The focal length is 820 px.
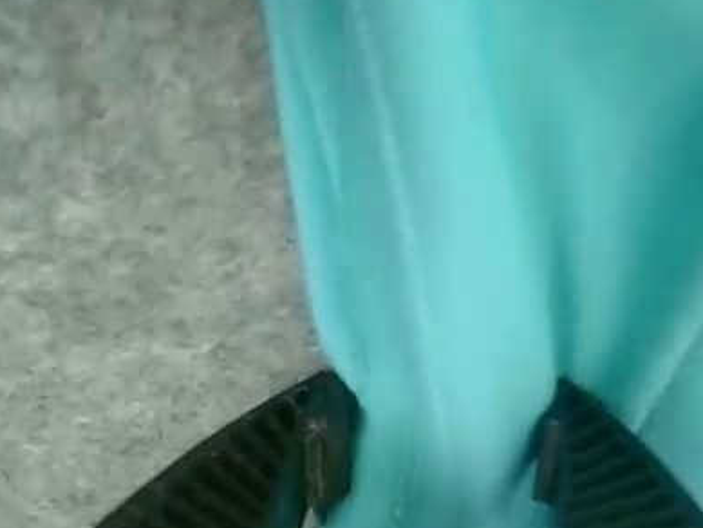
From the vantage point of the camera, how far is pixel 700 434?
0.448 ft

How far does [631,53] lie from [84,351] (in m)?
0.10

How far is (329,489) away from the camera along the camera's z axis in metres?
0.12

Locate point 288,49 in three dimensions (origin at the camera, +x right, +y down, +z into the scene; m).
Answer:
(-0.009, -0.030, 0.115)

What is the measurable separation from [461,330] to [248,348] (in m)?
0.04

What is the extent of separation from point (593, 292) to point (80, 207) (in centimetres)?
8.1

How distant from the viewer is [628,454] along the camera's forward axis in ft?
0.36

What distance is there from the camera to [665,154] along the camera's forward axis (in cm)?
12.3

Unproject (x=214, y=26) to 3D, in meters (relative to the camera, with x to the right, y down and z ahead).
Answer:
(-0.019, -0.034, 0.117)

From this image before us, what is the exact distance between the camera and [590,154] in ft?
0.40

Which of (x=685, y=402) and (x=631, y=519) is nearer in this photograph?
(x=631, y=519)

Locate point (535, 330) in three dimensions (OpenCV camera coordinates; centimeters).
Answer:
(2.9, 1.0, 12.7)

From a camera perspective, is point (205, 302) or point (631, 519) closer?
point (631, 519)

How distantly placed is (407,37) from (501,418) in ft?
0.20

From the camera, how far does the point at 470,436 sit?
127 millimetres

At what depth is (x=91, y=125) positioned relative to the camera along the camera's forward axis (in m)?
0.12

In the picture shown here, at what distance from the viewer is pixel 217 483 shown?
105mm

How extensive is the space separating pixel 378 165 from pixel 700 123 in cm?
4.9

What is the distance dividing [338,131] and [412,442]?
0.164 feet

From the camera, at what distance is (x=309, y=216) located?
125 millimetres
